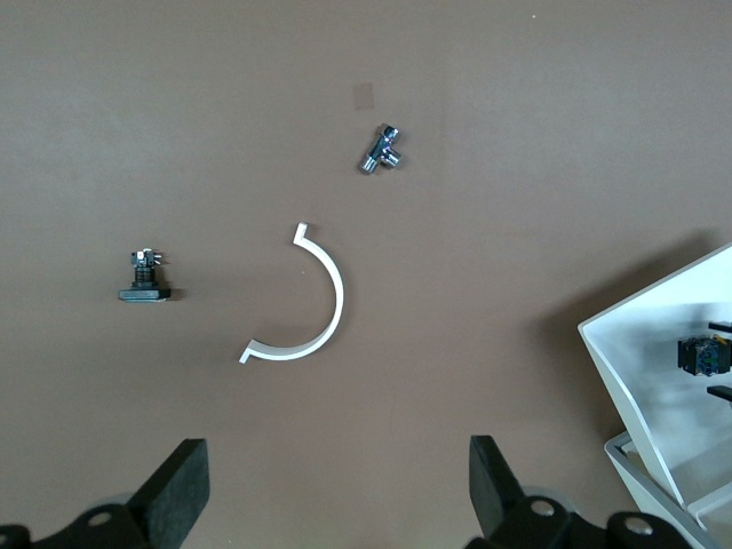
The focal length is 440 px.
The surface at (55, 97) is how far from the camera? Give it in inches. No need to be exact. 20
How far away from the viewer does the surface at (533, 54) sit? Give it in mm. 514
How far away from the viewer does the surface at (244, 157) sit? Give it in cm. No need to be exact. 53
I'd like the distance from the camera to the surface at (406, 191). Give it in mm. 543
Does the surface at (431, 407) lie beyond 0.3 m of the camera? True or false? true
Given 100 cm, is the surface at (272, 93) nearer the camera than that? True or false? true
